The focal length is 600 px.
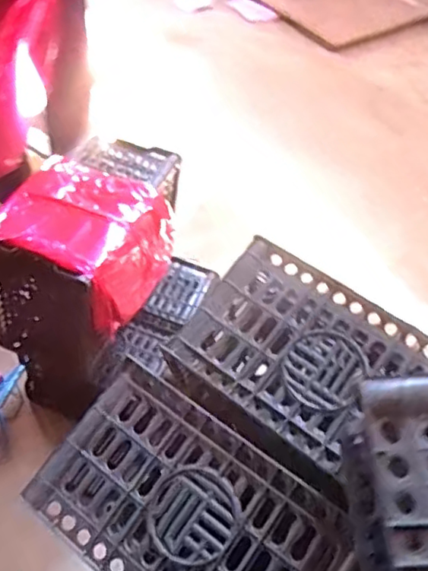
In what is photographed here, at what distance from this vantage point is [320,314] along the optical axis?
76.9 cm

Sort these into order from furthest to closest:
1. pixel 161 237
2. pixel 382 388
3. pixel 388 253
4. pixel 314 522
1. pixel 388 253
2. pixel 161 237
3. pixel 314 522
4. pixel 382 388

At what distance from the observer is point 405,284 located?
85.92 inches

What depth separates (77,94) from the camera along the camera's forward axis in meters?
1.73

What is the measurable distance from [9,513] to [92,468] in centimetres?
82.5

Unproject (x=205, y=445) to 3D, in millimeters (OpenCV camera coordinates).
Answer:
(-11, 183, 709)

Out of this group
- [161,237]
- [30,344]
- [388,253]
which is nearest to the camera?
[161,237]

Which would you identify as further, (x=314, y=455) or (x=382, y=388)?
(x=314, y=455)

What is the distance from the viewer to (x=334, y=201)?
97.31 inches

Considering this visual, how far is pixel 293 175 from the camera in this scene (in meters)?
2.61

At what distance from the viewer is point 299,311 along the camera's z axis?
775 millimetres

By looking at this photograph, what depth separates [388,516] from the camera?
43.6 cm

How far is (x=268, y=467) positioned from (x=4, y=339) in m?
0.85

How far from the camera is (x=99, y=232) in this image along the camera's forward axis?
3.721 feet

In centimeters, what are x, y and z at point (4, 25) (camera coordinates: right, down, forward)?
(-43.6, -54.1, 119.1)

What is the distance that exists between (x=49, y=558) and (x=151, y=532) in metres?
0.82

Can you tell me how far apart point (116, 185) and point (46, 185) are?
144 millimetres

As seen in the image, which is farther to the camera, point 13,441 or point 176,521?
point 13,441

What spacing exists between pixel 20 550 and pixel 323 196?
173.6 centimetres

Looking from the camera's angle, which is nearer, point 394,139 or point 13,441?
point 13,441

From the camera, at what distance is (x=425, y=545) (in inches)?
16.94

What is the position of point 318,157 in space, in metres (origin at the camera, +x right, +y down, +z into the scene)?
(0.447, -0.552, 2.593)

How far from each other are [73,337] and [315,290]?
80.7cm
